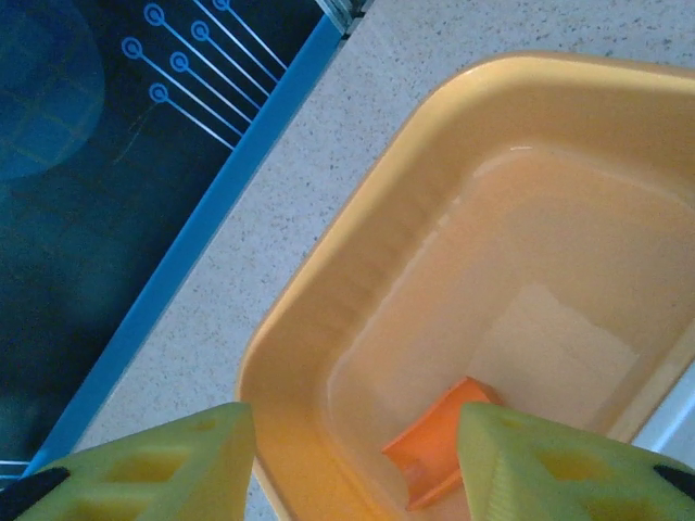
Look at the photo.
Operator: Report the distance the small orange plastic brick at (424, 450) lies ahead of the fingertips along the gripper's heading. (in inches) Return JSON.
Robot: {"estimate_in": 2.9}
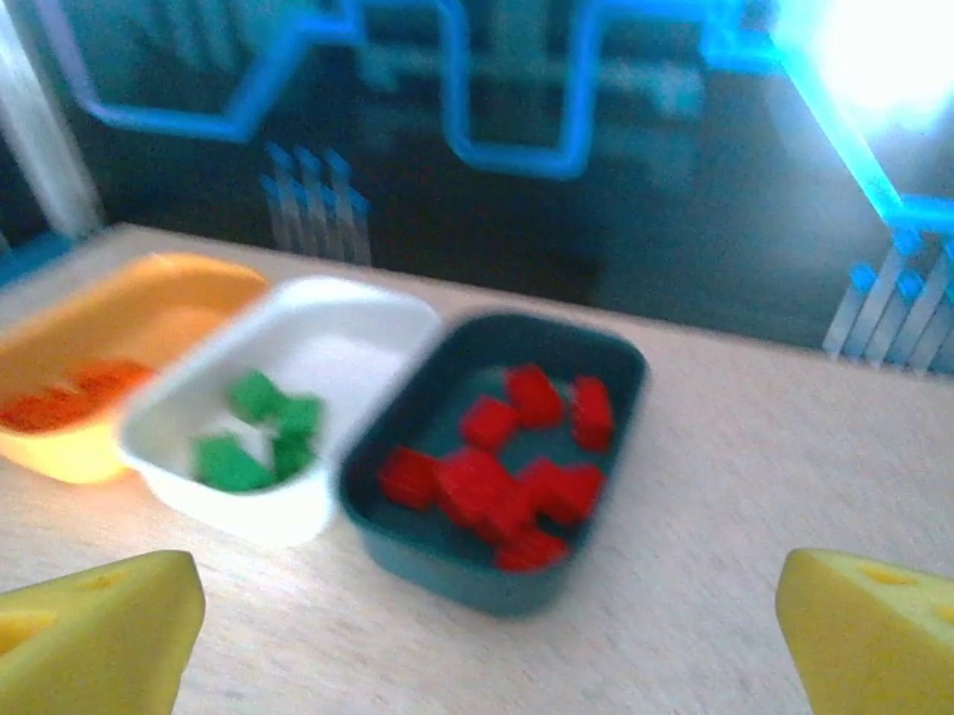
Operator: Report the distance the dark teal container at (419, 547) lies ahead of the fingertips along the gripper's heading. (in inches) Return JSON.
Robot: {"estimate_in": 6.7}
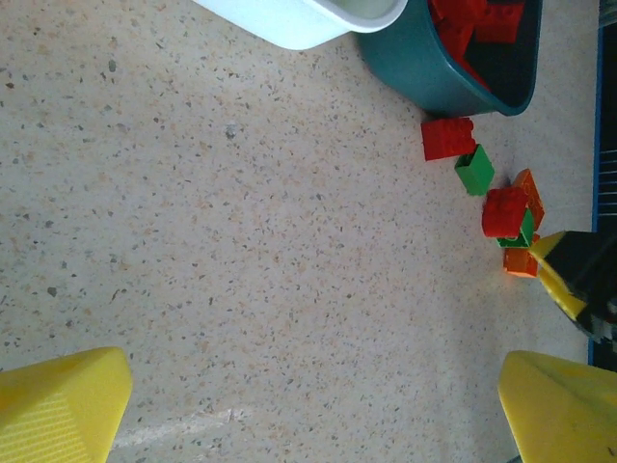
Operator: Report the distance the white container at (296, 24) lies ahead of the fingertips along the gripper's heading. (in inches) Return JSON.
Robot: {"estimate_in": 5.9}
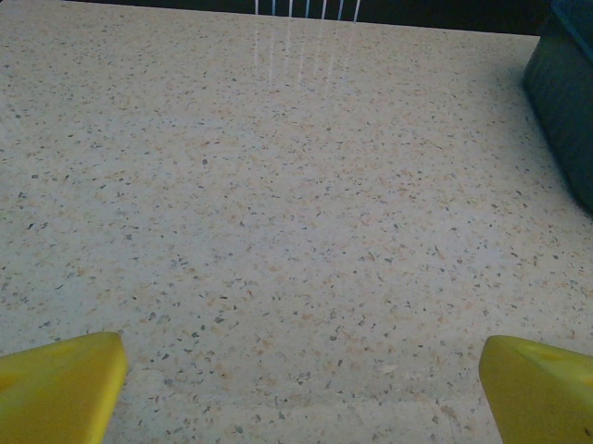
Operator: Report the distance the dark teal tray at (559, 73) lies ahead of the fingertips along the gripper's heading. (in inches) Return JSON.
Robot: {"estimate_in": 9.2}
